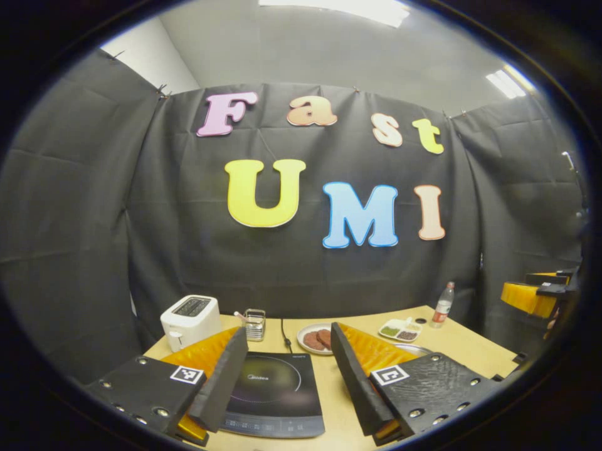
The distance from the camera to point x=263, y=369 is 39.9 cm.
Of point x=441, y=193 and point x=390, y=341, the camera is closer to point x=390, y=341.
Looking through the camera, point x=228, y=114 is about 85.2 cm away.
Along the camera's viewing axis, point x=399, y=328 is 67.8 cm out.
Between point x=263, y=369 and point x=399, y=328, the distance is 59.8 cm.
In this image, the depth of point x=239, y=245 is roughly 83.9 cm.
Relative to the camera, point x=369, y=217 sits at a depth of 90.5 cm.
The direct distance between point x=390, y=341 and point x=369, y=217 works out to 63.1 cm.
